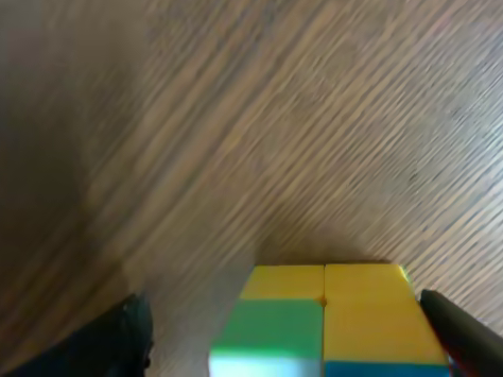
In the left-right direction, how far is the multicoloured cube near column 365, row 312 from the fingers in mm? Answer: right 22 mm
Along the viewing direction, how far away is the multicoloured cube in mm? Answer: roughly 83 mm
